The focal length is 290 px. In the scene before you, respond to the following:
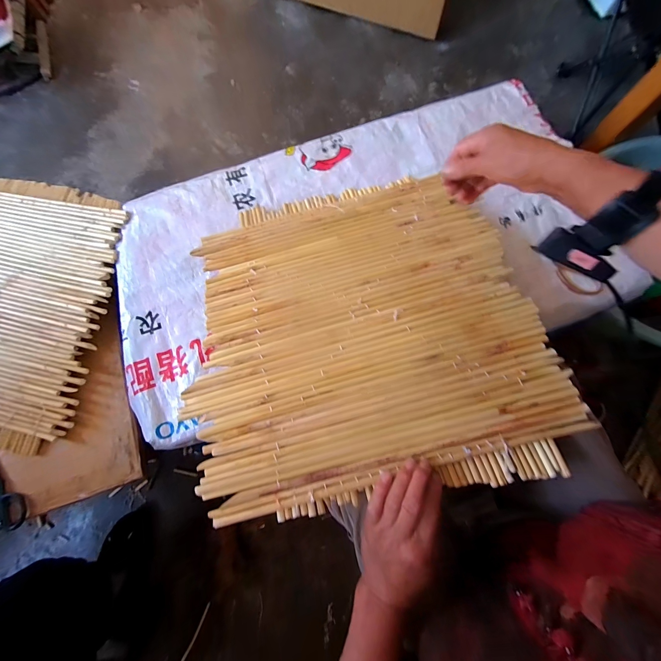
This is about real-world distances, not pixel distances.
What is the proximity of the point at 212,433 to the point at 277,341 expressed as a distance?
13.9 cm

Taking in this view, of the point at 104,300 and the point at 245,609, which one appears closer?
the point at 104,300

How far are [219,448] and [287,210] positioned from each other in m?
0.40

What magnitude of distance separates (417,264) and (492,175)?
0.15 meters

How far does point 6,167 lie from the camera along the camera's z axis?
89.8 cm

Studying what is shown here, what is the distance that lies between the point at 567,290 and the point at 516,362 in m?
0.21

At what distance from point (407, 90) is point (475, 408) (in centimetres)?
102.1

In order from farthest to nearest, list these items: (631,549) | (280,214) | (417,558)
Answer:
(280,214), (417,558), (631,549)

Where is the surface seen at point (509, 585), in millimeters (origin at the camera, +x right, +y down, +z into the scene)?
(149, 213, 244)

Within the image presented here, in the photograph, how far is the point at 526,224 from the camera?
0.50 m

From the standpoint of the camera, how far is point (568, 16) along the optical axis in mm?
951

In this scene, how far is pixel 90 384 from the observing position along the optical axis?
526mm

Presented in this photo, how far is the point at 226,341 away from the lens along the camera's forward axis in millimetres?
406

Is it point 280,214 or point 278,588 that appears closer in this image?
point 280,214

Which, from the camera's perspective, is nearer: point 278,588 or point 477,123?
point 477,123

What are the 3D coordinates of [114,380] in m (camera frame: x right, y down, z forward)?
(-0.403, 0.093, 0.545)

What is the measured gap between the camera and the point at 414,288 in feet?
1.38

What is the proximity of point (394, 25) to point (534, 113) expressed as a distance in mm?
728

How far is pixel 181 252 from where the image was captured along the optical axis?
0.52m

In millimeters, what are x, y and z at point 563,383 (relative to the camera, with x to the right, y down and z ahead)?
(279, 64, 350)

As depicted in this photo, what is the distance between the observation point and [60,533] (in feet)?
2.30

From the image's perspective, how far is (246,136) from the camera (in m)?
0.91

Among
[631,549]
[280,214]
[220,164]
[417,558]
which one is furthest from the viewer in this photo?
[220,164]
